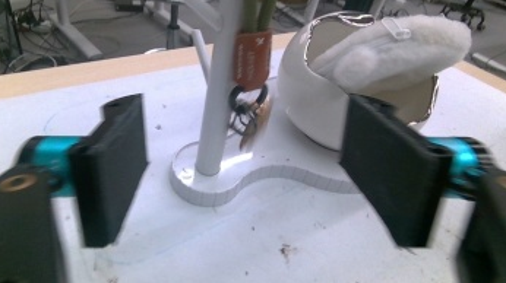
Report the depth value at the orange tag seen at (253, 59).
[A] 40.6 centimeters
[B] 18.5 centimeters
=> [B] 18.5 centimeters
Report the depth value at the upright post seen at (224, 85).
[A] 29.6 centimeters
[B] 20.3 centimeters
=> [B] 20.3 centimeters
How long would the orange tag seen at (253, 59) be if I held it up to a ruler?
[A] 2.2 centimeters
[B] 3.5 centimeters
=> [B] 3.5 centimeters
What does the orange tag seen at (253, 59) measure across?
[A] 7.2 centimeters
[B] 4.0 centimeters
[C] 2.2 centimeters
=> [C] 2.2 centimeters
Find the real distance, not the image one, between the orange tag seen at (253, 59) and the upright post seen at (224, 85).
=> 2.8 centimeters
